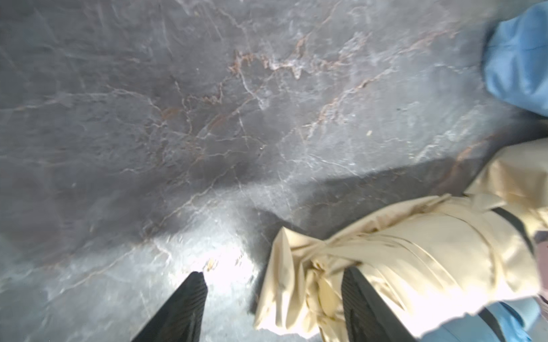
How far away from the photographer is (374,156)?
15.1 centimetres

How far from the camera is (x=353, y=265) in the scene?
0.394 ft

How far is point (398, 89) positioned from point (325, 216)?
0.092 meters

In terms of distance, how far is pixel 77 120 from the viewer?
86 mm

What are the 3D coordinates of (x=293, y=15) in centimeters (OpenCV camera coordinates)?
(1.0, -7.4, 11.0)

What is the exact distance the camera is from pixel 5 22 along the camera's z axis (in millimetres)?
73

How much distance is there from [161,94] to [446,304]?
172 millimetres

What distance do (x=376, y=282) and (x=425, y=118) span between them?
0.116 meters

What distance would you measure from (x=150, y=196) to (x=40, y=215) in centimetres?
3.9

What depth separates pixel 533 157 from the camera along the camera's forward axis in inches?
6.72

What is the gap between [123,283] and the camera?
4.23 inches

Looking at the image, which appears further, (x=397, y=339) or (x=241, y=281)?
(x=241, y=281)

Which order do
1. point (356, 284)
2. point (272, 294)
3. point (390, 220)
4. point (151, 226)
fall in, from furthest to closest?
point (390, 220), point (272, 294), point (151, 226), point (356, 284)

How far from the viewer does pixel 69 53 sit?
0.081 m

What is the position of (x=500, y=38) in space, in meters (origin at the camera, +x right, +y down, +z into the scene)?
(0.165, -0.091, 0.160)

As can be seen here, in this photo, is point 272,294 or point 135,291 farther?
point 272,294

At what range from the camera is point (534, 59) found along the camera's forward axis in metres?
0.148

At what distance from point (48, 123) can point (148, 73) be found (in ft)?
0.132

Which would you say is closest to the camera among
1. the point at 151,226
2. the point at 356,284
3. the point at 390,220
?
the point at 356,284

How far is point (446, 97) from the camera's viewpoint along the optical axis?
6.52 inches

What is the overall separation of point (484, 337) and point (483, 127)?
0.156 m

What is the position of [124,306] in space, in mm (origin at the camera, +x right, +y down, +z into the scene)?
(-72, 61, 110)

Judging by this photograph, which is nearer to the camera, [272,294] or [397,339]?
[397,339]
